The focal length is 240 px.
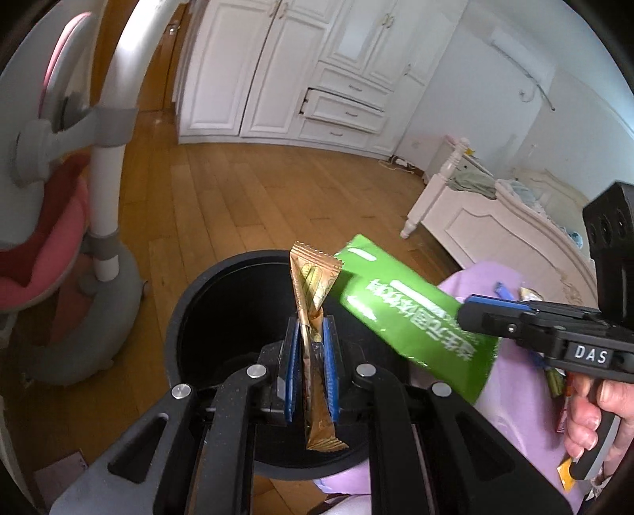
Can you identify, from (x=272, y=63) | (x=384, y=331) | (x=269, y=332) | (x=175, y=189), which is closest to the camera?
(x=384, y=331)

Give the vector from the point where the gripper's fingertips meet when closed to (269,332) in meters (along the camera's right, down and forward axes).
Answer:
(-0.080, 0.094, 0.319)

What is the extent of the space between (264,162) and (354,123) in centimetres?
99.2

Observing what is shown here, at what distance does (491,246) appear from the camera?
97.1 centimetres

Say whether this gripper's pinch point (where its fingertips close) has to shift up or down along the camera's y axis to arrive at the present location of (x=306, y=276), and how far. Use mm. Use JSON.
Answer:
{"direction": "up", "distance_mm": 29}

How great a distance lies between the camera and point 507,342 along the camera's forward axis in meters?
0.207

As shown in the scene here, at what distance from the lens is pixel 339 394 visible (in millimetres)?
68

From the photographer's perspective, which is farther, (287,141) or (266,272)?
(287,141)

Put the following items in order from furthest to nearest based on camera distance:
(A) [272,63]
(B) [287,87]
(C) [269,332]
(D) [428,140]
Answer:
(D) [428,140] > (B) [287,87] > (A) [272,63] > (C) [269,332]

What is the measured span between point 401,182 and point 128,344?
2365mm

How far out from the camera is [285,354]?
0.282ft

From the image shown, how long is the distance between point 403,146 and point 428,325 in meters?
2.877

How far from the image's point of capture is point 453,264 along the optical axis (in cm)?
142.9

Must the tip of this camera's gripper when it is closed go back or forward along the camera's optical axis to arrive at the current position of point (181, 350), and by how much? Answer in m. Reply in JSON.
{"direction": "forward", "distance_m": 0.068}

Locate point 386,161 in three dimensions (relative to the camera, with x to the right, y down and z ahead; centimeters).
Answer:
(82.5, -114.4, 245.8)

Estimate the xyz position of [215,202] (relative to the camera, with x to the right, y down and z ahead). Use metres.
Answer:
(-0.448, -0.290, 1.052)

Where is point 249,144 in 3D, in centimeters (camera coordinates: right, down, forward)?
(-46.4, -89.0, 161.8)

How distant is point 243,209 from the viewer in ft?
3.535

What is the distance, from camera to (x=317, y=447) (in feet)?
0.275

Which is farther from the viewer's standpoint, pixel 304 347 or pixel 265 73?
pixel 265 73

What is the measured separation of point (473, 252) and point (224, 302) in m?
1.228

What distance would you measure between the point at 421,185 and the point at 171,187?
2.353m

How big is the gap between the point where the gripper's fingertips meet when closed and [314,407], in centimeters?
4.8

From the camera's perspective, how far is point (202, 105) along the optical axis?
48.72 inches

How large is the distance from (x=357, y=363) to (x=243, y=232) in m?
0.957

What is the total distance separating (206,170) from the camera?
1.216 meters

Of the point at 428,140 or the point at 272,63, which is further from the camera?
the point at 428,140
